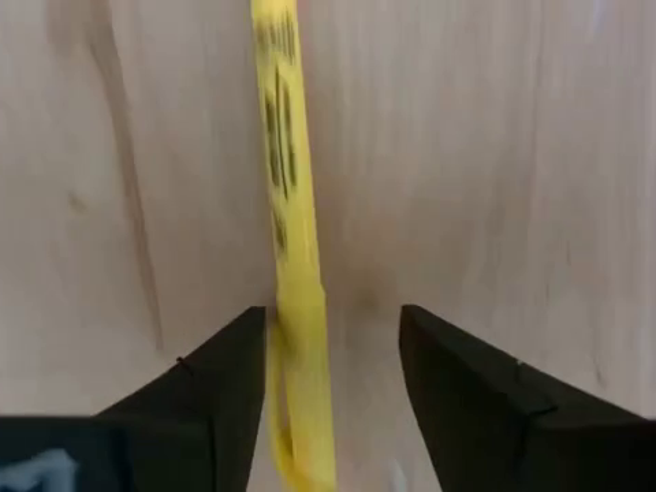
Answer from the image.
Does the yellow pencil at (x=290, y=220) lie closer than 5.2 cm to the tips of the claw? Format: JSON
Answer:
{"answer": true}
